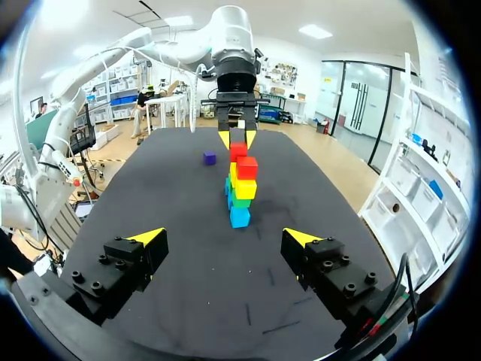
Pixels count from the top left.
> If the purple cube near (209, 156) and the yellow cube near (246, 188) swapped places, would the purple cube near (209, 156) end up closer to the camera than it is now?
Yes.
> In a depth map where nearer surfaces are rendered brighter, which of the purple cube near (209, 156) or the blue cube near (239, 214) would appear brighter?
The blue cube.
